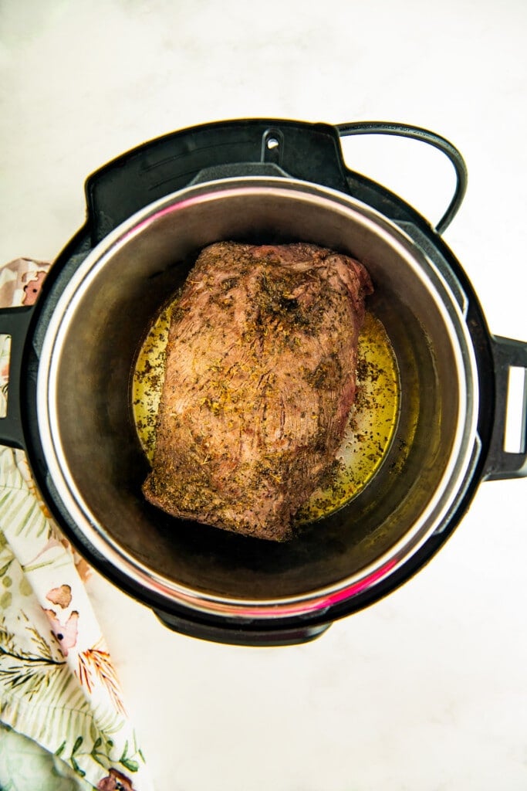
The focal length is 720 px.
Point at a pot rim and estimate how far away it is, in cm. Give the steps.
Position in the image: (437, 499)
Edge pixels: (39, 401), (475, 401)
Apparent span = 475 - 39 = 436 px
Physical span ≈ 22.2 cm
Distance from the camera = focal length × physical span / apparent span = 720 × 22.2 / 436 = 36.7 cm
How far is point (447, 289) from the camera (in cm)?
36.4
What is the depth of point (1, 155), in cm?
51.8
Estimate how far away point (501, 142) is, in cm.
51.7
